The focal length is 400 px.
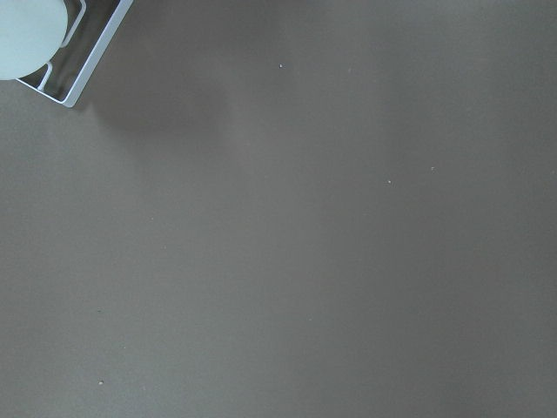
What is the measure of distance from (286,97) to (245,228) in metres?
0.12

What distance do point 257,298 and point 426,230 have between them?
6.29 inches

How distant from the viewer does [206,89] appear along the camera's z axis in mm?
358

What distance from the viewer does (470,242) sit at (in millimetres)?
353

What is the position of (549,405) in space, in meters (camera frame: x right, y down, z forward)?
(0.237, 0.170, 0.351)

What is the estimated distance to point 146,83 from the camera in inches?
14.11

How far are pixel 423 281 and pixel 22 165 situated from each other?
36.9cm

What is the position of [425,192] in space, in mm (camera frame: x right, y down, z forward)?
(128, -17, 354)

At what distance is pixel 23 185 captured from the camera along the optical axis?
0.36 meters

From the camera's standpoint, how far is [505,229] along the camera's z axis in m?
0.35

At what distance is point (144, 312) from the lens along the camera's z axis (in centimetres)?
35.7

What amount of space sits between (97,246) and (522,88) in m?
0.40

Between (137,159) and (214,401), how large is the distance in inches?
8.79

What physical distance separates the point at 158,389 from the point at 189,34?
1.032ft

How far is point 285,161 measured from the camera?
35.6 cm

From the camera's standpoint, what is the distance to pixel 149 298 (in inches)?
14.04

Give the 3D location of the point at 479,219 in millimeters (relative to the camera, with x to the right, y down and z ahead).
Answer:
(175, 7, 353)

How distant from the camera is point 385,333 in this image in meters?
0.35
